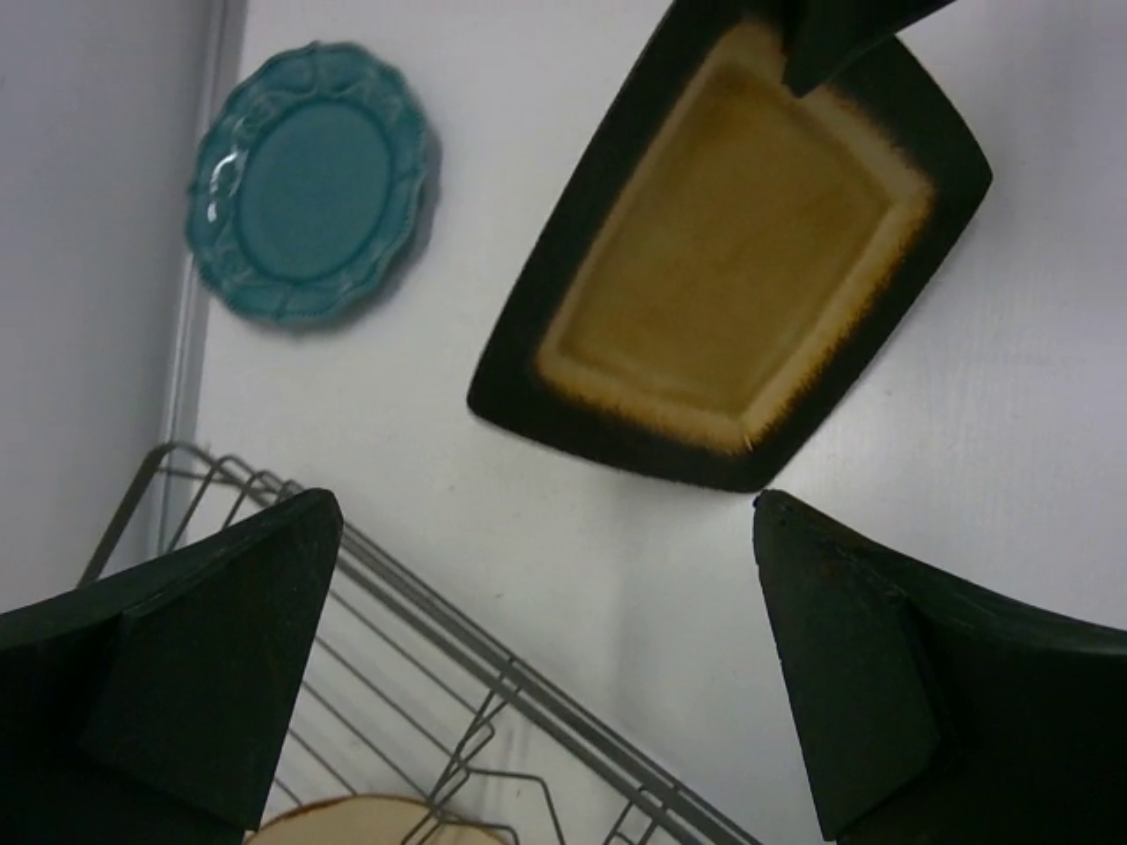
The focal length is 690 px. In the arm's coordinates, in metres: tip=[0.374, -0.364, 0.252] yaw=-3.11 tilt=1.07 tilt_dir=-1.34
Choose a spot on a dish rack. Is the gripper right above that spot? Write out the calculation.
Dish rack: pixel (419, 708)
Going straight down, the gripper lands at: (711, 523)
Error right in the picture ≈ -0.179 m
Error up in the picture ≈ -0.110 m
Picture right, in the arm's axes = (cos(yaw), sin(yaw)) = (cos(-3.11), sin(-3.11)) = (-1.000, -0.032)
Picture up, in the arm's axes = (-sin(yaw), cos(yaw)) = (0.032, -1.000)
Move = error right × picture right + error up × picture up = -0.179 × (-1.000, -0.032) + (-0.110) × (0.032, -1.000) = (0.175, 0.116) m
New position = tip + move = (0.374, -0.364) + (0.175, 0.116) = (0.549, -0.248) m
Distance to move = √(0.175² + 0.116²) = 0.210 m
Lined up (within 0.02 m)? 0.210 ≥ 0.02, so no
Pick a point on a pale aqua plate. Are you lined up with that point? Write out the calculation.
Pale aqua plate: pixel (310, 162)
Going straight down, the gripper lands at: (711, 523)
Error right in the picture ≈ -0.267 m
Error up in the picture ≈ 0.255 m
Picture right, in the arm's axes = (cos(yaw), sin(yaw)) = (cos(-3.11), sin(-3.11)) = (-1.000, -0.032)
Picture up, in the arm's axes = (-sin(yaw), cos(yaw)) = (0.032, -1.000)
Move = error right × picture right + error up × picture up = -0.267 × (-1.000, -0.032) + 0.255 × (0.032, -1.000) = (0.275, -0.246) m
New position = tip + move = (0.374, -0.364) + (0.275, -0.246) = (0.649, -0.610) m
Distance to move = √(0.275² + (-0.246)²) = 0.369 m
Lined up (within 0.02 m)? 0.369 ≥ 0.02, so no
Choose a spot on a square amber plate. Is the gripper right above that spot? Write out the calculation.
Square amber plate: pixel (745, 233)
Going straight down, the gripper lands at: (711, 523)
Error right in the picture ≈ 0.035 m
Error up in the picture ≈ 0.114 m
Picture right, in the arm's axes = (cos(yaw), sin(yaw)) = (cos(-3.11), sin(-3.11)) = (-1.000, -0.032)
Picture up, in the arm's axes = (-sin(yaw), cos(yaw)) = (0.032, -1.000)
Move = error right × picture right + error up × picture up = 0.035 × (-1.000, -0.032) + 0.114 × (0.032, -1.000) = (-0.031, -0.115) m
New position = tip + move = (0.374, -0.364) + (-0.031, -0.115) = (0.343, -0.479) m
Distance to move = √((-0.031)² + (-0.115)²) = 0.119 m
Lined up (within 0.02 m)? 0.119 ≥ 0.02, so no
